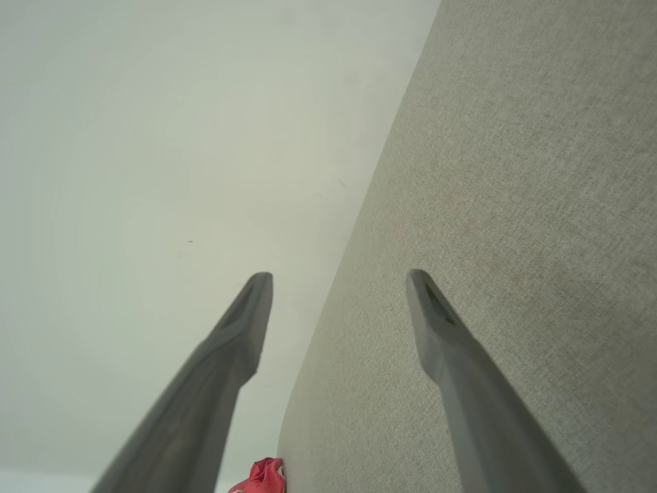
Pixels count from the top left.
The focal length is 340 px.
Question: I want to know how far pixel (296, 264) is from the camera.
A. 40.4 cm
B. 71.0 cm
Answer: B

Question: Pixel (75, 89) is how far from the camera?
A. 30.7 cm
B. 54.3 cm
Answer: B

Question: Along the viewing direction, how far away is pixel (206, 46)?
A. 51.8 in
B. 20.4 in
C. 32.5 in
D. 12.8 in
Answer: B

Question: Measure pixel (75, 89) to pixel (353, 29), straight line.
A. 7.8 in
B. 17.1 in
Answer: B

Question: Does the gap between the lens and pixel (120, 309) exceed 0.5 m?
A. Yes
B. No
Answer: A

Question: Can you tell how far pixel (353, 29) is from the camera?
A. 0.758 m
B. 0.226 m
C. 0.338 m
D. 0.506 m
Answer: D

